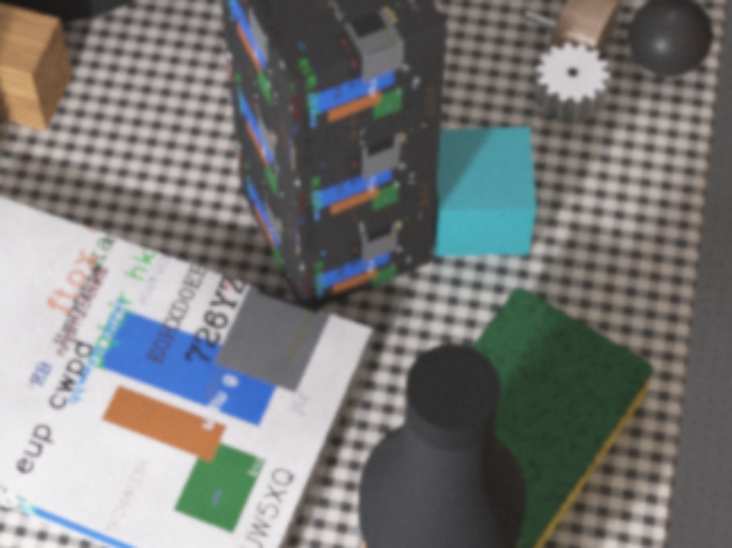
Q: distance between the cube at (483, 193) and the ball at (669, 35) (cm)? A rough figure will do. Number only. Answer: 13
please estimate depth for the book at (121, 397)
Report lengths in cm. A rough figure will do. Number only. Answer: 84
Give an estimate of the distance between point (164, 55) and the book at (121, 397). Report lengths in cm. A rough figure will do. Number only. Answer: 20
